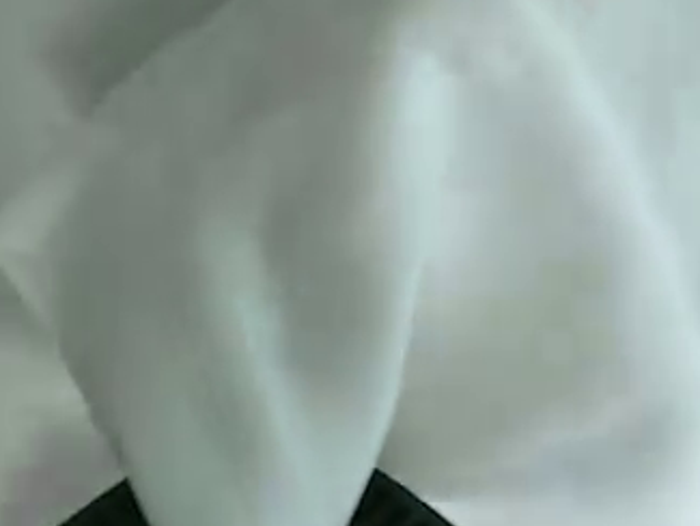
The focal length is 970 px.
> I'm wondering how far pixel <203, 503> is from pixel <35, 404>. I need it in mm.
~31mm
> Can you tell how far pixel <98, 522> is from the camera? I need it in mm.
~108mm
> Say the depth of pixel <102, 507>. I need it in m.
~0.111m
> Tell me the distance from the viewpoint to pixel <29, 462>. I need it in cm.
~13.6cm
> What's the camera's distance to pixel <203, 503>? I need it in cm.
~11.7cm
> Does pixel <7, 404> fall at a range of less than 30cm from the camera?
Yes
